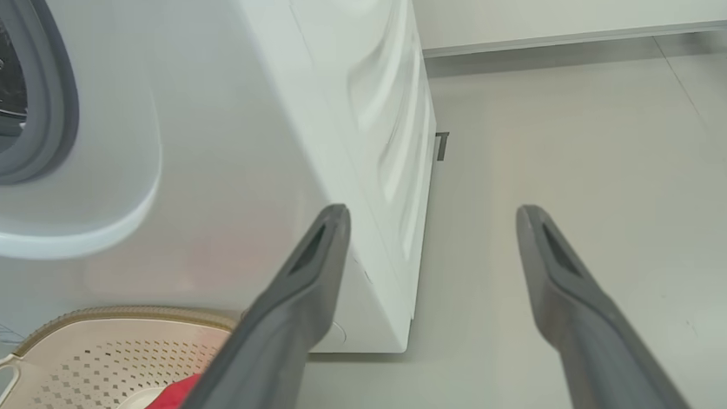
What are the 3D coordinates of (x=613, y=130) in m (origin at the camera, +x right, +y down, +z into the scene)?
(0.424, -0.127, 0.685)

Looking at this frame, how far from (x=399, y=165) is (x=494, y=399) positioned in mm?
277

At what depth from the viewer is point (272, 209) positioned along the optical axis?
12.51 inches

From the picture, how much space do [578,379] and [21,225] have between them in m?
0.505

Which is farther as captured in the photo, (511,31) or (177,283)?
(511,31)

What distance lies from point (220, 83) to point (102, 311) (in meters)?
0.336

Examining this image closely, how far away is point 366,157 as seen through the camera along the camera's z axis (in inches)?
15.00

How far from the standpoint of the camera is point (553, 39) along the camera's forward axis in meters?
0.825

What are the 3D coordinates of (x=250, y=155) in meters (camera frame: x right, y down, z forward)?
(-0.073, -0.032, 0.284)

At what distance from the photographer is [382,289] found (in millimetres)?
399

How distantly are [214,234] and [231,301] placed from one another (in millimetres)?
102

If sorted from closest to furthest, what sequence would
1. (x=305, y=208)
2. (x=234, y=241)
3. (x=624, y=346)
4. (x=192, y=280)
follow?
(x=624, y=346) → (x=305, y=208) → (x=234, y=241) → (x=192, y=280)

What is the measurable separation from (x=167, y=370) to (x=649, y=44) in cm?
105.4

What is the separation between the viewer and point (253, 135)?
0.272 metres

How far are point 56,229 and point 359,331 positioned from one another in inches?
11.66

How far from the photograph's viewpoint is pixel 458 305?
52.4cm

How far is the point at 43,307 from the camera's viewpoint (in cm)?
51.3

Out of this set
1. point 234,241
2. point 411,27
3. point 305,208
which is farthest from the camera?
point 411,27

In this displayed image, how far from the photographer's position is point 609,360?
63 mm

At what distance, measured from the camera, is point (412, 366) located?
0.481 metres

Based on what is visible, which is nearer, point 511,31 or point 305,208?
point 305,208

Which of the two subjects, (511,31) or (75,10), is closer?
(75,10)

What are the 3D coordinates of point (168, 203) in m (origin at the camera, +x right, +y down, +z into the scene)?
(-0.144, 0.000, 0.330)
